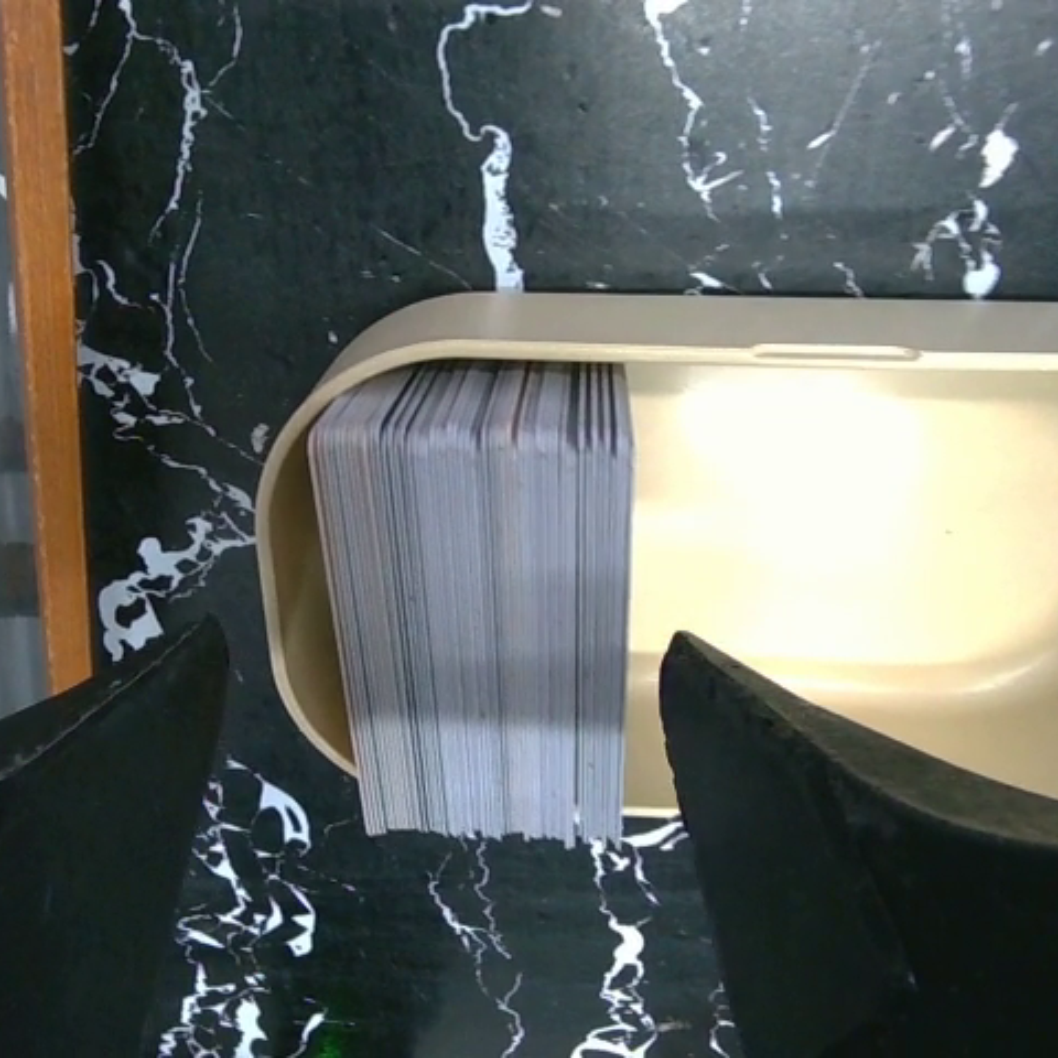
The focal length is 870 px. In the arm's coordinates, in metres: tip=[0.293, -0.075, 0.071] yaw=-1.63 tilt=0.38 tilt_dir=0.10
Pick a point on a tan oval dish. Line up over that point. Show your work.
Tan oval dish: pixel (902, 501)
Spot straight below the gripper: (438, 645)
Error right in the image ≈ 0.096 m
Error up in the image ≈ 0.006 m
Image right, in the arm's axes = (cos(yaw), sin(yaw)) = (cos(-1.63), sin(-1.63)) = (-0.059, -0.998)
Image up, in the arm's axes = (-sin(yaw), cos(yaw)) = (0.998, -0.059)
Move = error right × image right + error up × image up = 0.096 × (-0.059, -0.998) + 0.006 × (0.998, -0.059) = (0.000, -0.096) m
Target = tip + move = (0.293, -0.075) + (0.000, -0.096) = (0.293, -0.171) m
Distance to move = √(0.000² + (-0.096)²) = 0.096 m
Lined up already (within 0.02 m)? 0.096 ≥ 0.02, so no
